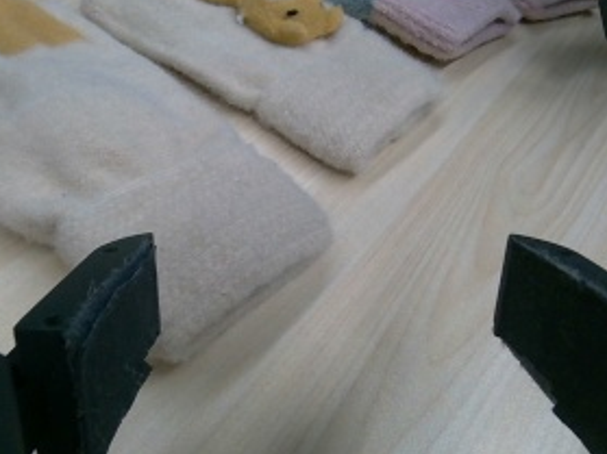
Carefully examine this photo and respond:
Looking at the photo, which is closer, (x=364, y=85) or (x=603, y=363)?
(x=603, y=363)

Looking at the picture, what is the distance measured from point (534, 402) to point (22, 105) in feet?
0.62

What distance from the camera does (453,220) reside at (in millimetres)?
185

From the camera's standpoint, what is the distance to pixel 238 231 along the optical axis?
13.6cm

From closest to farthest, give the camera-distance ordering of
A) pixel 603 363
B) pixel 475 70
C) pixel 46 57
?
pixel 603 363 < pixel 46 57 < pixel 475 70

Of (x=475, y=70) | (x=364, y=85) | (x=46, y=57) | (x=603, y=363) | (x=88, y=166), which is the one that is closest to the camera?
(x=603, y=363)

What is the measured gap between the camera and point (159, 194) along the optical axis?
0.463 feet

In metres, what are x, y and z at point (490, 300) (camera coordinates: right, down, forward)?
(0.064, 0.026, 0.165)

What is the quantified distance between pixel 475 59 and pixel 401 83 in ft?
0.25

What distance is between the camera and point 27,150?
0.14 metres

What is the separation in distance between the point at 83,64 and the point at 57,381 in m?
0.15

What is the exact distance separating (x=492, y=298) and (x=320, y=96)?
102mm

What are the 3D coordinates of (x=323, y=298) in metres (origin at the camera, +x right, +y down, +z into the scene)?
(0.006, 0.024, 0.155)

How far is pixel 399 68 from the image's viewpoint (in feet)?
0.71

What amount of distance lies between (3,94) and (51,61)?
0.95 inches

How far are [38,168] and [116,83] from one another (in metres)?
0.05

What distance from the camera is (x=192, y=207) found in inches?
5.49

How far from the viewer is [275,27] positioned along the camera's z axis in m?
0.21

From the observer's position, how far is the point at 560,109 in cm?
24.4

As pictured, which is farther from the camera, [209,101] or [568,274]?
[209,101]

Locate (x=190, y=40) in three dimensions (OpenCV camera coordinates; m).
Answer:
(-0.052, -0.085, 0.214)

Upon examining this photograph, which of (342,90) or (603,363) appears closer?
(603,363)

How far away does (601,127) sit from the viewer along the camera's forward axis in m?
0.24
